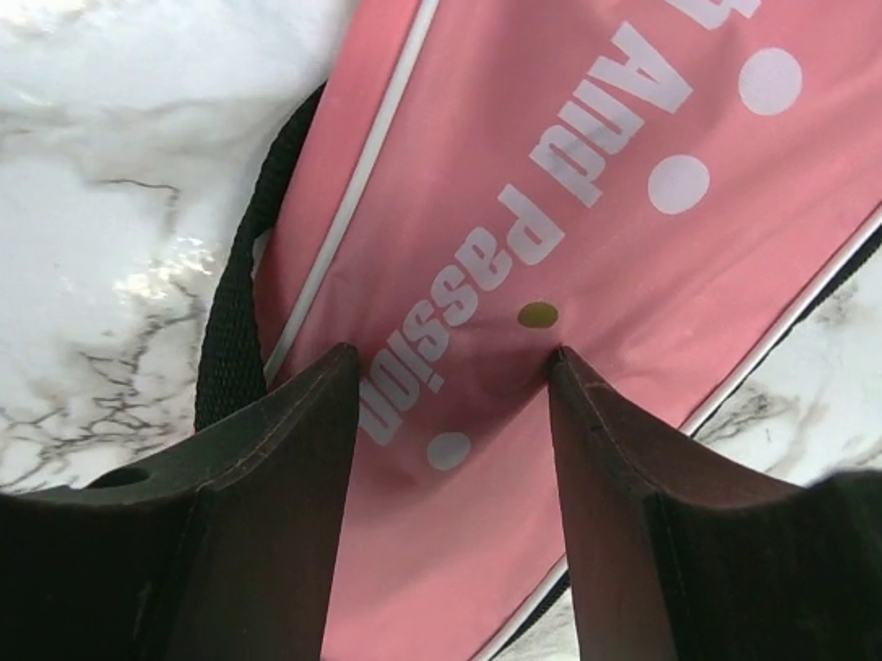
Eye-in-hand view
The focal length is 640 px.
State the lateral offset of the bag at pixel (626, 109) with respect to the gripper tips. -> 0.035 meters to the right
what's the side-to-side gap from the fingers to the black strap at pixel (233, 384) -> 0.049 meters to the left
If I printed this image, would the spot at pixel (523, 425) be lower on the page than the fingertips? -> Yes
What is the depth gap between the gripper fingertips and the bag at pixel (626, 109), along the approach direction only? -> About 0.025 meters
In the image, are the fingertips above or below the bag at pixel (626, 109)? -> Below
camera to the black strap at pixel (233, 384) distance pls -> About 0.141 meters
